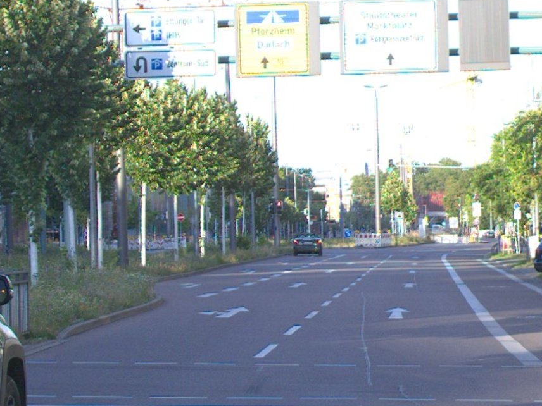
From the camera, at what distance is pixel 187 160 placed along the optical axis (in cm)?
7360

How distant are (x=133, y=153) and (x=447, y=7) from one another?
1218 cm

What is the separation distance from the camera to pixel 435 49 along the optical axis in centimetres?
5563

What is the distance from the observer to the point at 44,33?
42.7m

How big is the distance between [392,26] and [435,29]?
1.12 metres

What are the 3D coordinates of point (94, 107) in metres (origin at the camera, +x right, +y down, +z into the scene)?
(-3.56, -1.90, 43.81)

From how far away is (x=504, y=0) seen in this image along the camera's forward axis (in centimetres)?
5558

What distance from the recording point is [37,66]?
44.2 meters

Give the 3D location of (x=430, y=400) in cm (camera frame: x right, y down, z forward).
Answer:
(144, 177, 1952)

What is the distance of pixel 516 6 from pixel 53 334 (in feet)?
91.9

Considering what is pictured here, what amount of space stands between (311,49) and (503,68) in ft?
16.2

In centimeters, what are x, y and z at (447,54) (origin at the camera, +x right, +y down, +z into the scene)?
(452, -379, 5564)

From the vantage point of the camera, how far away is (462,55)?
55.6m

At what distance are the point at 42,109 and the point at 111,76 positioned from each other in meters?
1.89

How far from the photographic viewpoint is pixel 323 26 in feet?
183

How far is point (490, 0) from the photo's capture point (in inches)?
2190

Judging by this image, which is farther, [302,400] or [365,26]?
[365,26]

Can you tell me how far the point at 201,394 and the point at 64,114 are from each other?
23.6 metres

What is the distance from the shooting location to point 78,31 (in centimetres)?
4292
